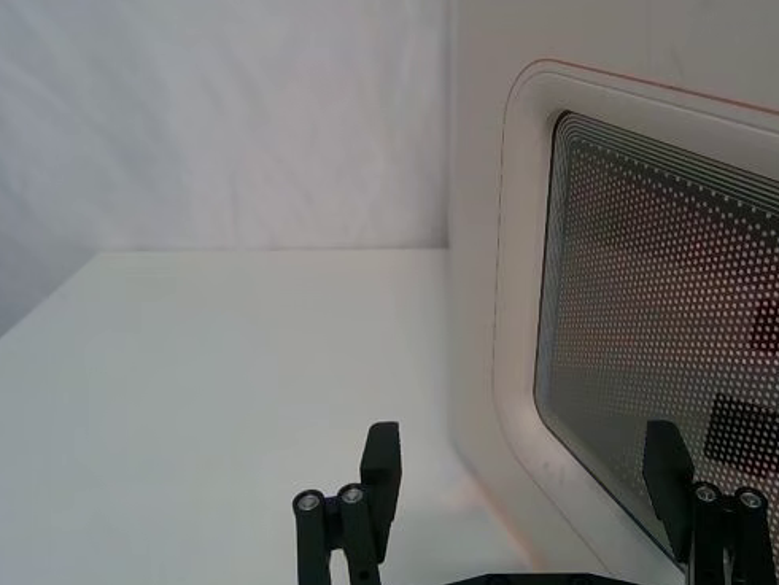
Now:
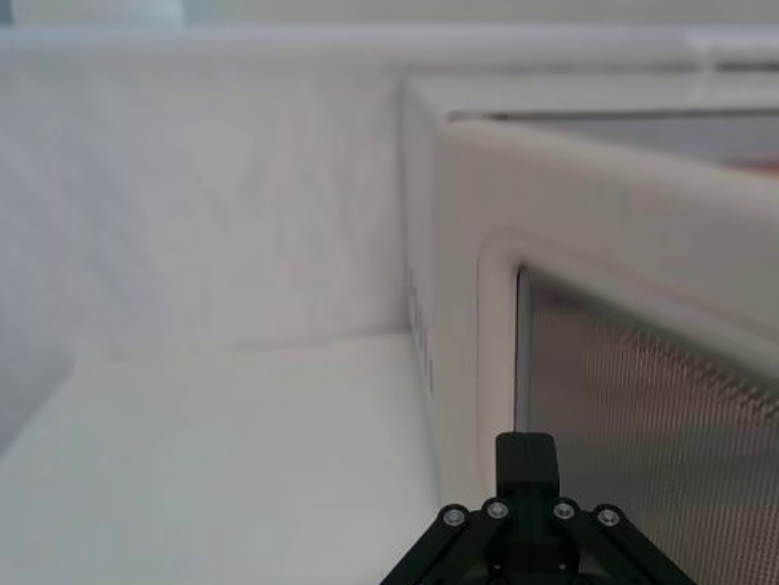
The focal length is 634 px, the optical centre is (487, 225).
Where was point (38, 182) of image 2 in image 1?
[60, 50]
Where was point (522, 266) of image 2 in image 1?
[562, 113]
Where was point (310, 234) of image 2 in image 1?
[345, 129]
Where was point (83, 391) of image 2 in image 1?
[101, 277]
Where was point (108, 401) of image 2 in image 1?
[124, 289]
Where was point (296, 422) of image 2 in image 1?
[312, 326]
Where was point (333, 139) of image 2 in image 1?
[373, 21]
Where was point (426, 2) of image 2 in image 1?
out of view
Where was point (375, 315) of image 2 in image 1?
[413, 226]
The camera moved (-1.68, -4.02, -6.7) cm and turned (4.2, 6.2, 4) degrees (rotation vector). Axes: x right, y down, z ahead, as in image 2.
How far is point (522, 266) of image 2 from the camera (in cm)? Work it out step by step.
Match in image 1: (562, 113)
Lens distortion: small
With the camera's turn undone = (562, 113) rotated by (-4.2, -6.2, -4) degrees = (486, 158)
Parallax in y = 158 - 266 = -108 px
Pixels from centre = 158 - 225 = -67 px
Depth = (focal length × move down - pixels from centre × move ahead) / parallax = (634 × (-4.02) - (-67) × (-6.7)) / (-108) = (-2548.68 - 448.9) / (-108) = -2997.58 / (-108) = 27.8 cm
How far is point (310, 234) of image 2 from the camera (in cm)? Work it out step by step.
Match in image 1: (345, 129)
Lens distortion: small
With the camera's turn undone = (345, 129) rotated by (-4.2, -6.2, -4) degrees = (267, 187)
Parallax in y = 187 - 234 = -47 px
Pixels from centre = 187 - 225 = -38 px
Depth = (focal length × move down - pixels from centre × move ahead) / parallax = (634 × (-4.02) - (-38) × (-6.7)) / (-47) = (-2548.68 - 254.6) / (-47) = -2803.28 / (-47) = 59.6 cm
